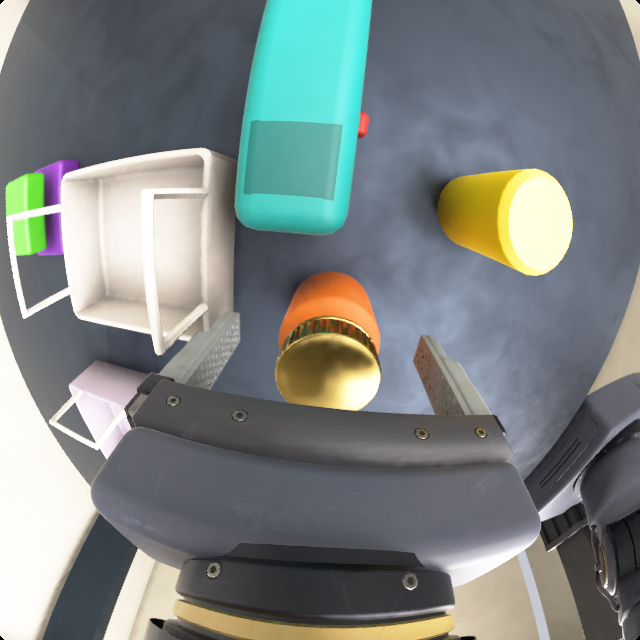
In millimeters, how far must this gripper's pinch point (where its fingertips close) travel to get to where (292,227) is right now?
72

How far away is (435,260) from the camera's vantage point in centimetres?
18.4

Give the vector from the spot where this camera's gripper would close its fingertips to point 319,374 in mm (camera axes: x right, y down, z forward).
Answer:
(-6, 13, -43)

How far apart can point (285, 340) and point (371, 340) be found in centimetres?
4.2

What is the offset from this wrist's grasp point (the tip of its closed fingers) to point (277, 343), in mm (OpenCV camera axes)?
(-40, 8, 55)

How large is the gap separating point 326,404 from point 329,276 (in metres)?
0.084

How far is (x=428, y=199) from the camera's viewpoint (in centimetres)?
16.6

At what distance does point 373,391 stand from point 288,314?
0.197 ft

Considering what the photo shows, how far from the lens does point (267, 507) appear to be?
44 mm

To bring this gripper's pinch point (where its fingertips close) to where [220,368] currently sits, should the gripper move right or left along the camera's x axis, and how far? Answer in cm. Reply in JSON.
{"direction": "left", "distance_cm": 5.8}

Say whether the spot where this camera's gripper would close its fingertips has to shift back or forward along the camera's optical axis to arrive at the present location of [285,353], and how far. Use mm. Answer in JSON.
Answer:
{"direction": "back", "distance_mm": 47}

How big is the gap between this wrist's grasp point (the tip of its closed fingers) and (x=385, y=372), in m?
0.087

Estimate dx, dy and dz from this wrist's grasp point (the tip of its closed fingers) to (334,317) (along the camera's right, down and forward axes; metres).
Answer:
(0.001, -0.012, -0.037)

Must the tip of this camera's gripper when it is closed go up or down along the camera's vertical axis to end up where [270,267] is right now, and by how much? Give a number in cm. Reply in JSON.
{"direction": "up", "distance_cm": 4.9}

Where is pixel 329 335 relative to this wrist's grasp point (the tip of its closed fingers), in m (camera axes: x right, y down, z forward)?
(-0.002, -0.005, -0.052)

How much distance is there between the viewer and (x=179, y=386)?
7.4 cm

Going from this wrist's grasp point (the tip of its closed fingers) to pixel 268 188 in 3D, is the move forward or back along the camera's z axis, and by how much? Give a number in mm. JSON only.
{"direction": "back", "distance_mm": 57}

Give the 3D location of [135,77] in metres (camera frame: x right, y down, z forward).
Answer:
(-0.156, -0.205, 0.124)

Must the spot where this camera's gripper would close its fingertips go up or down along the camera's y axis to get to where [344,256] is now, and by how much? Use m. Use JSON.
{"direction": "up", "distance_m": 0.056}

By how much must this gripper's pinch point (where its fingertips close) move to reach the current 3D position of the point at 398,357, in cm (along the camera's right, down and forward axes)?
(6.0, 2.0, 5.5)
